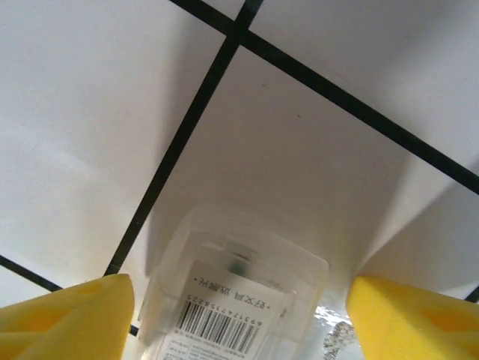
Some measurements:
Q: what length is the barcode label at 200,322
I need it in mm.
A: 22
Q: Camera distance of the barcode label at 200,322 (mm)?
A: 80
